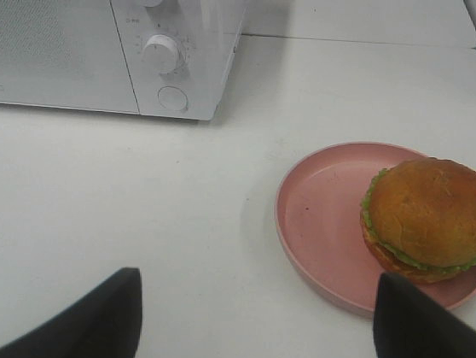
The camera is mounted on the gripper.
gripper lateral delta to the burger at (433, 218) = 13.9 centimetres right
remaining end effector advance to the burger at (433, 218) = 20.3 centimetres
fingertip-to-pink plate at (318, 218) distance = 32.3 centimetres
